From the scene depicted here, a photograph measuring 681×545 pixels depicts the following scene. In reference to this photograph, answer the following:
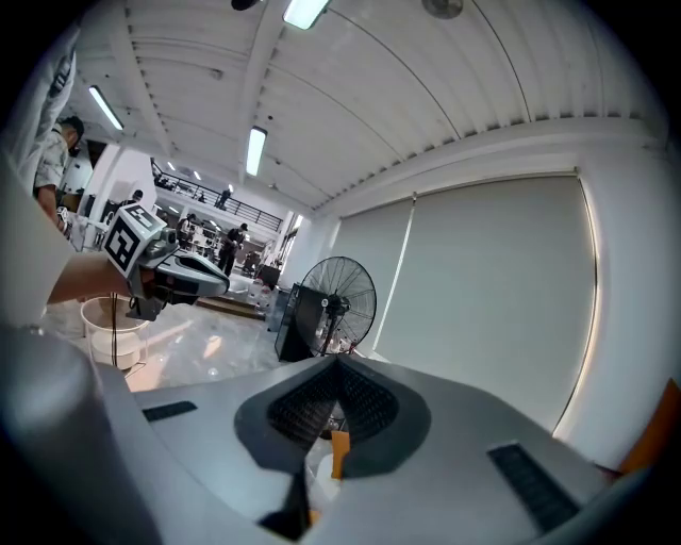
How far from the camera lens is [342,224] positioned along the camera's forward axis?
3.03m

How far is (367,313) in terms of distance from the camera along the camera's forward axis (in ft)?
3.81

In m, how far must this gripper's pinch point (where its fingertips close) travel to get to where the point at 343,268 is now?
1.16

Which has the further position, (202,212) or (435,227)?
(202,212)

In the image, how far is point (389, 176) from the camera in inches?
70.68

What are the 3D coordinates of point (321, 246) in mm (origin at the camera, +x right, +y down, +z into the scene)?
(-353, -598, 2989)

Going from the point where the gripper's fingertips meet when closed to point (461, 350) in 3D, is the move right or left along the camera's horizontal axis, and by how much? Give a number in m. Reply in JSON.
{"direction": "right", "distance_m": 0.897}

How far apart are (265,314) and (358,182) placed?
2970mm

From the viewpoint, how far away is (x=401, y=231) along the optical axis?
1.79m

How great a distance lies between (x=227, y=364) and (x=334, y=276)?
1.50 metres

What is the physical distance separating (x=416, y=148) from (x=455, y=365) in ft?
6.90

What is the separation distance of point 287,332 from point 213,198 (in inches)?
293.82

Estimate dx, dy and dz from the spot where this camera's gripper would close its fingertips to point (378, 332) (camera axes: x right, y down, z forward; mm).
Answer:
(411, 533, 1557)

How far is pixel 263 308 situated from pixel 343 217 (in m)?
2.42

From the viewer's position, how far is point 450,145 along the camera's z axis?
1.13m

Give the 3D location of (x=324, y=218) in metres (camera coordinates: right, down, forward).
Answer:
(-0.355, -1.270, 3.318)

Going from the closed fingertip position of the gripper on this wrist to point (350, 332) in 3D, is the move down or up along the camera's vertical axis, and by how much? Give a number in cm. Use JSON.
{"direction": "down", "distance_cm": 36.5}

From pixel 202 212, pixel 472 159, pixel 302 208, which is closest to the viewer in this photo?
pixel 472 159

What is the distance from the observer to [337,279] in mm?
1279

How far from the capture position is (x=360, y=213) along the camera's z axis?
8.627 feet

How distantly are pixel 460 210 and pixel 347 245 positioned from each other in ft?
5.71

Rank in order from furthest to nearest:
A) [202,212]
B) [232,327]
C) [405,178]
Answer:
[202,212], [232,327], [405,178]

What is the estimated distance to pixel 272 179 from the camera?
2792 mm

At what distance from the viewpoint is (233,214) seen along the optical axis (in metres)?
6.03

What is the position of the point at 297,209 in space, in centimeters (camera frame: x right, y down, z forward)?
(-102.5, -163.8, 358.9)

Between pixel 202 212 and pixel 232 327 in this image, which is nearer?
pixel 232 327
